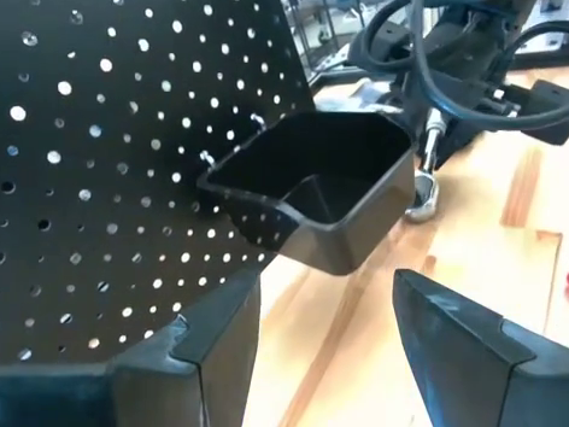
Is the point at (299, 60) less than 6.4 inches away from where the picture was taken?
no
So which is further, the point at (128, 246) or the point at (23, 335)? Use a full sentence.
Given the point at (128, 246) and the point at (23, 335), the farther one from the lens is the point at (128, 246).
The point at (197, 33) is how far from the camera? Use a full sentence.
In camera coordinates, the point at (197, 33) has a depth of 10.1 inches.
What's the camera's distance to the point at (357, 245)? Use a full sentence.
From the viewpoint of this photo, the point at (357, 245) is 8.1 inches away.
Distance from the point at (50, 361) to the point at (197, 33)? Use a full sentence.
The point at (197, 33) and the point at (50, 361) sit about 8.6 inches from each other.
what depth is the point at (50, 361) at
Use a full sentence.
The camera sees the point at (50, 361) at a depth of 8.7 inches.
